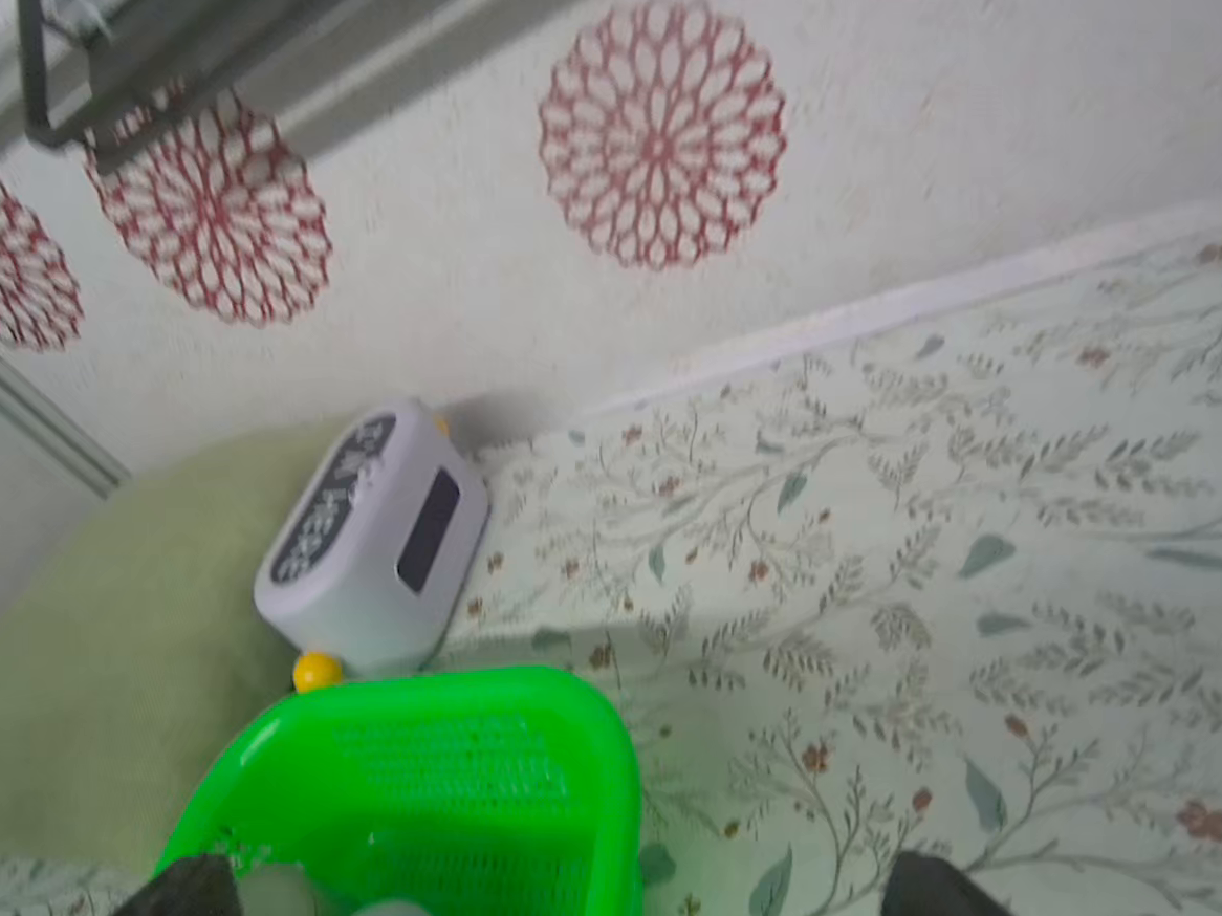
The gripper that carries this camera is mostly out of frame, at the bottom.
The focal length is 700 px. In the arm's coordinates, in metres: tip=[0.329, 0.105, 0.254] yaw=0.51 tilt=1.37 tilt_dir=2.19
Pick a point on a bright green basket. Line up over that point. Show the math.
Bright green basket: pixel (444, 790)
Going straight down, the gripper lands: below the image
Error right in the image ≈ -0.191 m
Error up in the image ≈ 0.169 m
Image right, in the arm's axes = (cos(yaw), sin(yaw)) = (cos(0.51), sin(0.51)) = (0.873, 0.488)
Image up, in the arm's axes = (-sin(yaw), cos(yaw)) = (-0.488, 0.873)
Move = error right · image right + error up · image up = -0.191 · (0.873, 0.488) + 0.169 · (-0.488, 0.873) = (-0.249, 0.054) m
New position = tip + move = (0.329, 0.105) + (-0.249, 0.054) = (0.080, 0.159) m
Distance to move = √((-0.249)² + 0.054²) = 0.255 m
Already lined up (within 0.02 m)? 0.255 ≥ 0.02, so no
